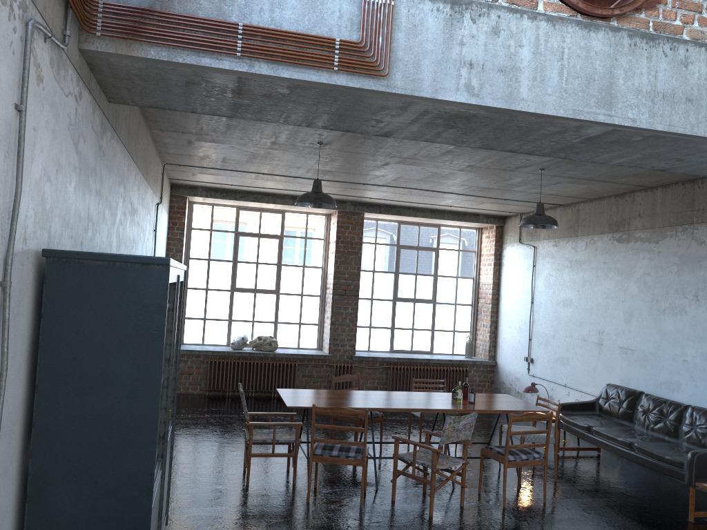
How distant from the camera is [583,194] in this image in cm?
972

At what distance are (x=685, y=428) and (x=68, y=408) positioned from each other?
699 cm

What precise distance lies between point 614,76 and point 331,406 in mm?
4281

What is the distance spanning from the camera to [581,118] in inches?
161

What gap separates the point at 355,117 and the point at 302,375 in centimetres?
833

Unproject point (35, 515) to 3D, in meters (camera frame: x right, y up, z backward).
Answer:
(-1.45, -1.14, -2.79)

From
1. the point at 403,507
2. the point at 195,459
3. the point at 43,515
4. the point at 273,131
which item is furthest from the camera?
the point at 195,459

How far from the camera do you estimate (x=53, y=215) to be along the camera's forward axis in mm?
3105

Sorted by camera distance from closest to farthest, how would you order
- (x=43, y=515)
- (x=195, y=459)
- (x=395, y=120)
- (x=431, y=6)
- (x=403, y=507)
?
(x=43, y=515) → (x=431, y=6) → (x=395, y=120) → (x=403, y=507) → (x=195, y=459)

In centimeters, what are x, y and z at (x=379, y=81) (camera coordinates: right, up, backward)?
(16, 113, -376)

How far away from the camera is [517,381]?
39.3 ft

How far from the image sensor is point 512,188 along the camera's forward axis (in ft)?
31.4

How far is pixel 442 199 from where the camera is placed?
11186 mm

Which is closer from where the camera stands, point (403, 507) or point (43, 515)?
point (43, 515)

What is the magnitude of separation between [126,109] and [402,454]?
4.35 meters

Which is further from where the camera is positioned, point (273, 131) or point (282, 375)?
point (282, 375)

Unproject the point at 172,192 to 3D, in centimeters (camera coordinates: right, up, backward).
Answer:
(-337, 135, -1142)

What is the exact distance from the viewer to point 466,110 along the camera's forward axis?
4.04 meters

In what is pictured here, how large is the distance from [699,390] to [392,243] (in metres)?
6.96

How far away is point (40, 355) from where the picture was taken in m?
2.81

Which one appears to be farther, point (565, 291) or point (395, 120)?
point (565, 291)

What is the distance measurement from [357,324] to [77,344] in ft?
31.4

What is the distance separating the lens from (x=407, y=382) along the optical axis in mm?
12283
